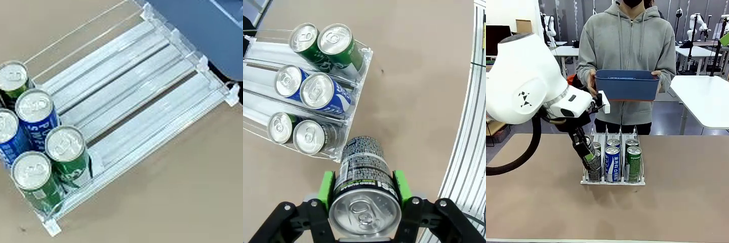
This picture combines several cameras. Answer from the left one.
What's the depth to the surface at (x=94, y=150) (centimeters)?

About 71.0 cm from the camera.

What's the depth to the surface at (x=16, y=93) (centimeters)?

About 63.5 cm from the camera.

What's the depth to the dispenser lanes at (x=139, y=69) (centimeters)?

About 77.6 cm from the camera.

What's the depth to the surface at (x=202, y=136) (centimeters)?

About 72.1 cm from the camera.

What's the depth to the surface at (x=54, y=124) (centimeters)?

About 61.5 cm from the camera.

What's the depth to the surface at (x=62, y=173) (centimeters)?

About 60.6 cm from the camera.

